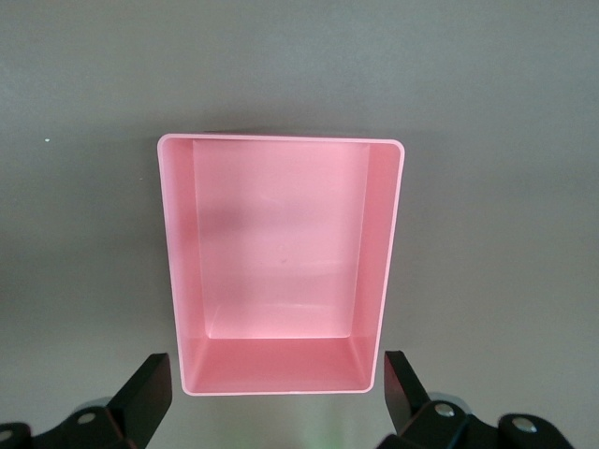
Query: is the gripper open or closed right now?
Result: open, fingers wide apart
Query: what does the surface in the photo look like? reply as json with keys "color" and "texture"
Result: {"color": "grey", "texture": "smooth"}
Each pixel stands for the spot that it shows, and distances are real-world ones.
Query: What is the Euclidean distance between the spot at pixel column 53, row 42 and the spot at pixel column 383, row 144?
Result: 374 mm
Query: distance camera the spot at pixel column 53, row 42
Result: 392 mm
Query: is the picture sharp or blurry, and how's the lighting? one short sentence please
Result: it's fairly sharp, with soft, slightly dim lighting.
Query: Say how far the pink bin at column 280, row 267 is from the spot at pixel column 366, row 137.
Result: 208 mm
